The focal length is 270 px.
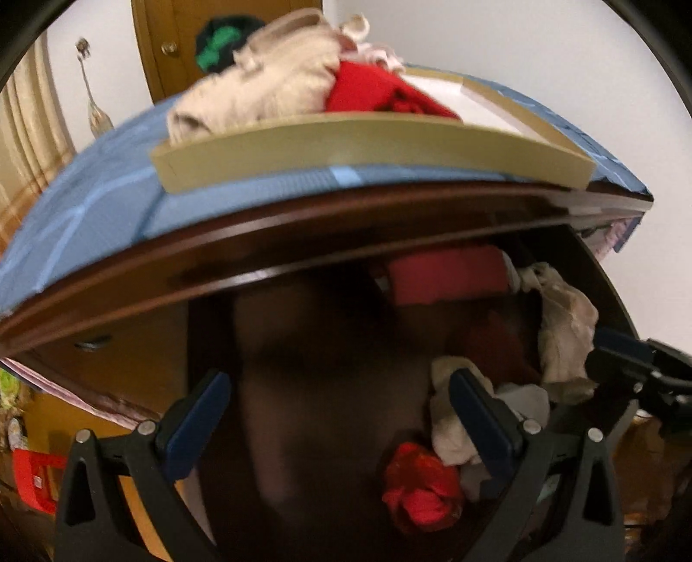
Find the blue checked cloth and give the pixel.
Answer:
(95,207)

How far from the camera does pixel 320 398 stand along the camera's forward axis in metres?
0.207

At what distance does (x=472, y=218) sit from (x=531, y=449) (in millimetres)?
141

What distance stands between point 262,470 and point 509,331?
0.263 meters

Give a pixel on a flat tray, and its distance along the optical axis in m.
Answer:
(371, 146), 0.116 m

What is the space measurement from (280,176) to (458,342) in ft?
0.676

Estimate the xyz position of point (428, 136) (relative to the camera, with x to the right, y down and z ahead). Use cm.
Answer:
(4.5, -8.0, 11.1)

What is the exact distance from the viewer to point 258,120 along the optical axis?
11.0 cm

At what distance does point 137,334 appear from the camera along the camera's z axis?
0.214 m

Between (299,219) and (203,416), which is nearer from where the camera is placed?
(203,416)

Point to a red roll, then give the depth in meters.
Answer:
[445, 274], 0.233 meters

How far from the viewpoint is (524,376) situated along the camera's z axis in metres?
0.202

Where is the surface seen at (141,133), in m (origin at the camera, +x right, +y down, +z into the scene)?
(-0.262, -0.216, 0.228)

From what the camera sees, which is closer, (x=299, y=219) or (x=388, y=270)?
(x=299, y=219)

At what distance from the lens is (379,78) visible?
0.104 metres

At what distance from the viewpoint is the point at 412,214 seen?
0.130 metres

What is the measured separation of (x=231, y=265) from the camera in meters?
0.135

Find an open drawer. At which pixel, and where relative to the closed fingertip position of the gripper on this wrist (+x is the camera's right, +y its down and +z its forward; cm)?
[328,354], offset (-0.9, 1.6, 9.7)

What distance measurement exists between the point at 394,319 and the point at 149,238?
0.682 ft

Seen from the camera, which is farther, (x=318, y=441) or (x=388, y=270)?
(x=388, y=270)

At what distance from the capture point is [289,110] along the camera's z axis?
11.5cm
